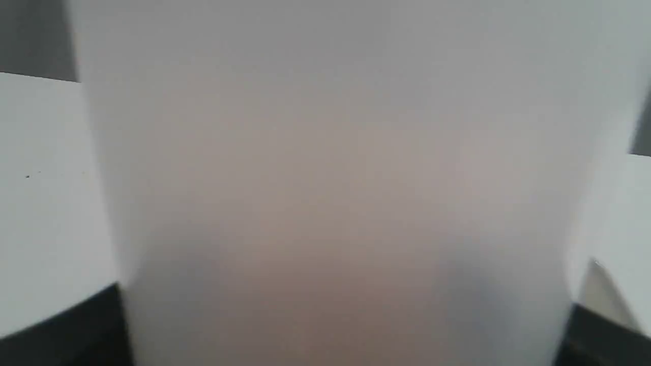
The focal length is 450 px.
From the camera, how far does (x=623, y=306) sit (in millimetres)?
262

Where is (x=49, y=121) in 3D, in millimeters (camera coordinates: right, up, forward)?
(-217, 40, 359)

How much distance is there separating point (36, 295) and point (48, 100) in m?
0.244

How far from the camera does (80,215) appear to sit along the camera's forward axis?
0.261 m

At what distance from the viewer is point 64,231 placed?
248 millimetres

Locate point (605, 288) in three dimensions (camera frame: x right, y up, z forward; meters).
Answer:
(0.168, -0.070, 0.275)

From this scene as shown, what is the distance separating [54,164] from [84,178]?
2.6cm

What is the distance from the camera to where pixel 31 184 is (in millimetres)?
281

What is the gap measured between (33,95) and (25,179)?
15.2 centimetres

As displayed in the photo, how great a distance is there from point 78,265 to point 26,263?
0.078 ft

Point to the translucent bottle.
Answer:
(335, 178)

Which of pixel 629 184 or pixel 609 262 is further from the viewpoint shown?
pixel 629 184

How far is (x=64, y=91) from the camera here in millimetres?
416

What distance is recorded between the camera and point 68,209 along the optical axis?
0.871ft

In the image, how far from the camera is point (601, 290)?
27.3 cm

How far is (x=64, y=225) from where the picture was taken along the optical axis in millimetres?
252

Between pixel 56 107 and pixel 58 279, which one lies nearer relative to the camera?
pixel 58 279
